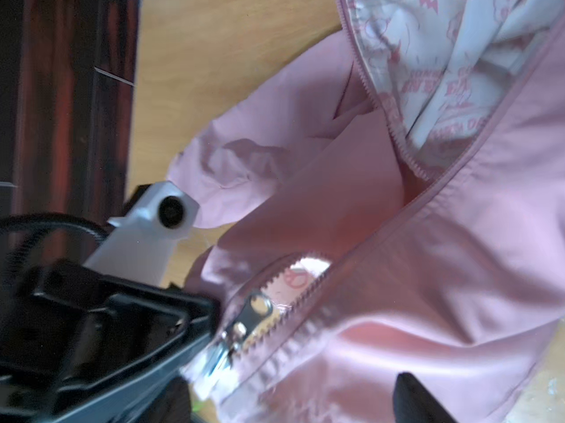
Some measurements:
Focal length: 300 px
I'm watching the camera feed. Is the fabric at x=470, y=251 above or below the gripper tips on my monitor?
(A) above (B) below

A

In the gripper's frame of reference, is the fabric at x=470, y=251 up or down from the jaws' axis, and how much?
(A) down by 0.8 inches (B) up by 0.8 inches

A

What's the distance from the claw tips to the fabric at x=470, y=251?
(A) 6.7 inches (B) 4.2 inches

A

